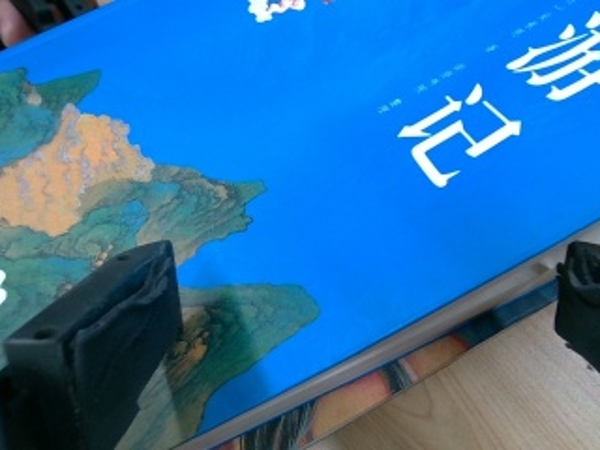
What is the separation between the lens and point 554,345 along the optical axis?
0.543 ft

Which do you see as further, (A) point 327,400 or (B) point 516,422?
(B) point 516,422

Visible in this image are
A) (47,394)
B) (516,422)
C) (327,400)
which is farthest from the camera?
(516,422)

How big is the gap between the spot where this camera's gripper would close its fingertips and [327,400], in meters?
0.04

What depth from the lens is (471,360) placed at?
17.1 cm

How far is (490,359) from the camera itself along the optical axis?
0.17 m

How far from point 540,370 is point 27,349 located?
179 mm

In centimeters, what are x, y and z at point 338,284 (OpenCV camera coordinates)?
(1.0, 1.4, 10.0)

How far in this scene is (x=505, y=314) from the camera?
9.2 centimetres

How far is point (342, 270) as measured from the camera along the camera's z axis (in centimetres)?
10.2

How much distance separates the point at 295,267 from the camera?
108 millimetres

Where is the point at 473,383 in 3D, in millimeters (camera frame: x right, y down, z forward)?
(73, 67, 167)

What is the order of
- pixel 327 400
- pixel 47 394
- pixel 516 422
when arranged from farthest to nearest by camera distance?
pixel 516 422
pixel 327 400
pixel 47 394

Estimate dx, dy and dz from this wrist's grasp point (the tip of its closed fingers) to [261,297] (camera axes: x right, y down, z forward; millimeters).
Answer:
(-27, 12, -7)

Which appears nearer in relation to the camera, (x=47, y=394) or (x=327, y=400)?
(x=47, y=394)

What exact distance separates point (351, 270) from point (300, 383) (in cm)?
2.9

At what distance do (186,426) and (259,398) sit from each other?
0.056ft

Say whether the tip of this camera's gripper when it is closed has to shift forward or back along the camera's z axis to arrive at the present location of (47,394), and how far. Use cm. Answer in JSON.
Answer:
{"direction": "back", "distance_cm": 5.1}

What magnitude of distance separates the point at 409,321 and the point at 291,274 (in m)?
0.03

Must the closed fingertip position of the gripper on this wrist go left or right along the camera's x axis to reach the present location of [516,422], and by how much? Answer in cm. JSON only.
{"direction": "right", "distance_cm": 7.0}

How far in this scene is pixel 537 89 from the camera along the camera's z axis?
12.7 cm

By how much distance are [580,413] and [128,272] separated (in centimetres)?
17.5

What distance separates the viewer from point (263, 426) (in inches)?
3.73

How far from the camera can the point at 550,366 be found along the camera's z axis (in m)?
0.16

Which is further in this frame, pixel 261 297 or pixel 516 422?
pixel 516 422

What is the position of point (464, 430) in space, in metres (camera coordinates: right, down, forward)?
(0.067, 0.084, 0.160)
